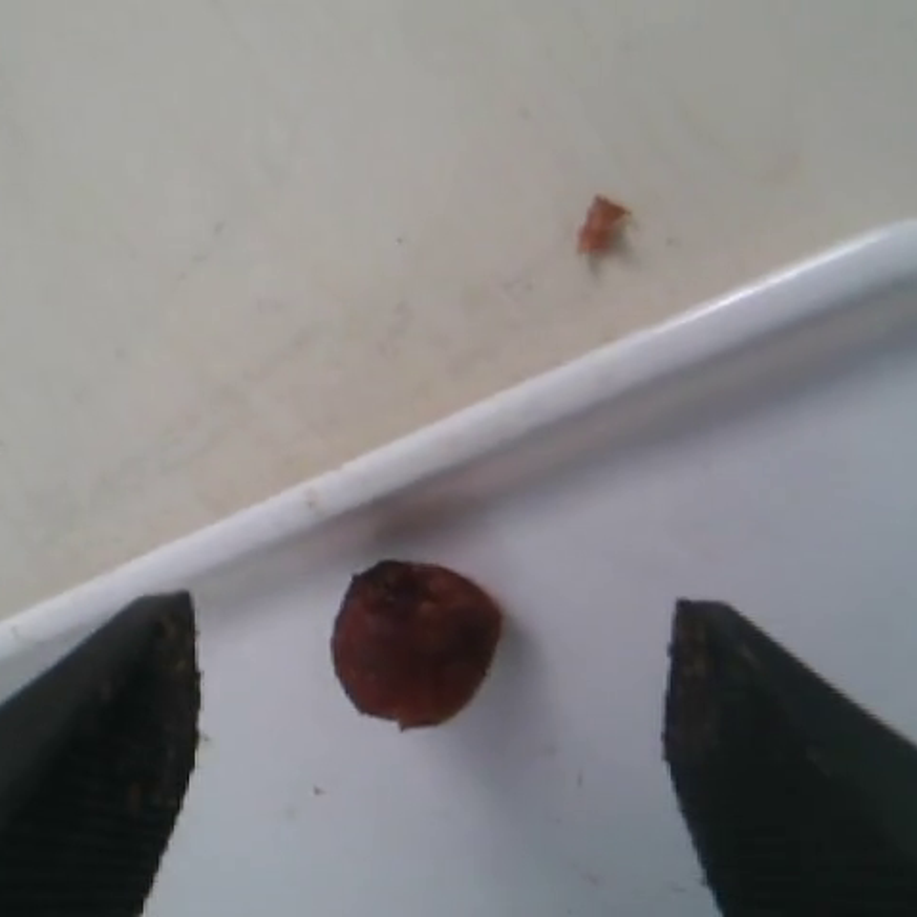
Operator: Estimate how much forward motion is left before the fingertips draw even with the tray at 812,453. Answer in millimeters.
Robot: 22 millimeters.
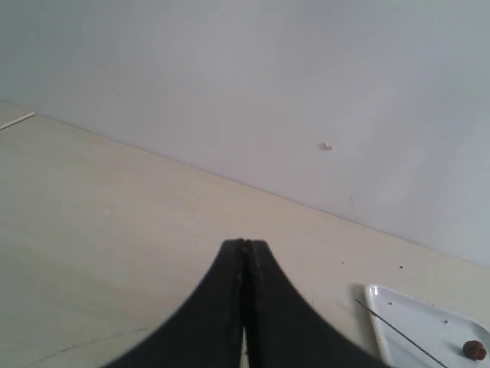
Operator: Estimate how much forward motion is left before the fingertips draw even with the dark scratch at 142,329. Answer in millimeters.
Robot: 178 millimeters.
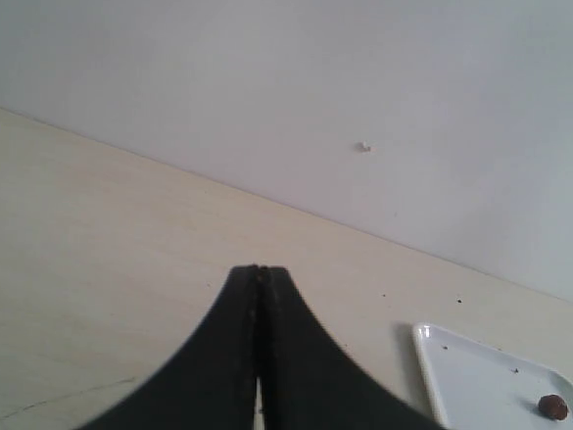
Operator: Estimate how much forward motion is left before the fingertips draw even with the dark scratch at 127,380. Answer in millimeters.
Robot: 178 millimeters.
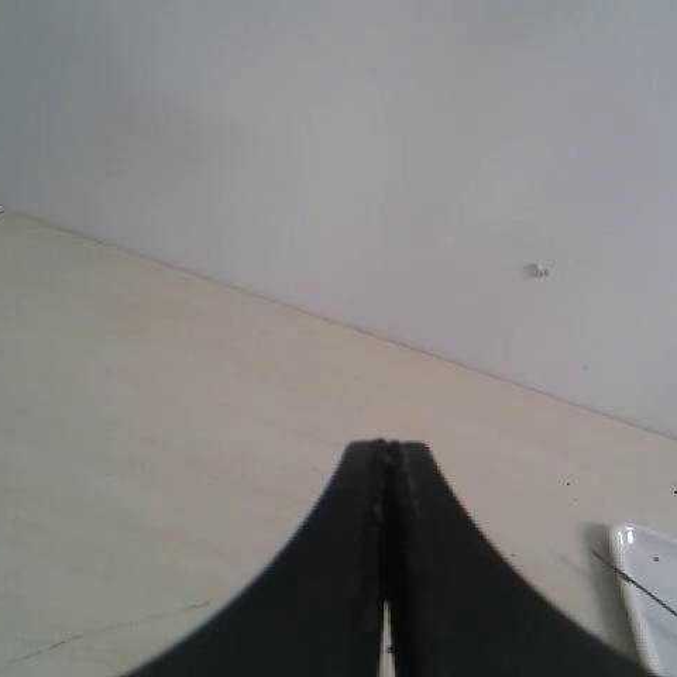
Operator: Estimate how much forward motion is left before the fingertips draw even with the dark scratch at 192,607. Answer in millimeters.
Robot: 176 millimeters.
